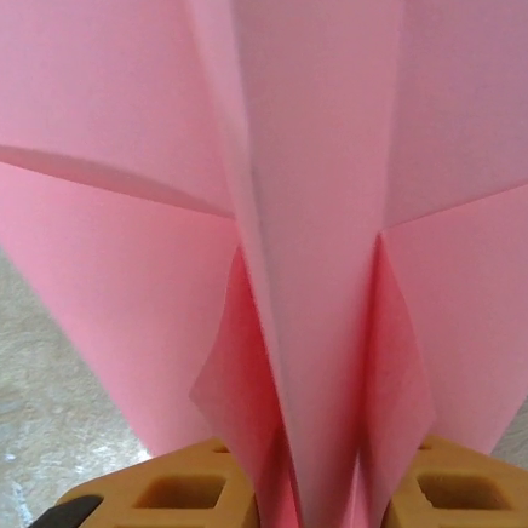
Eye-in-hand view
Query: How far must the end effector travel sideways and vertically to aim directly at the pink paper plane at (323, 201)? Answer in a sentence.
Result: Shift it 0.0 cm to the left and 4.9 cm up.
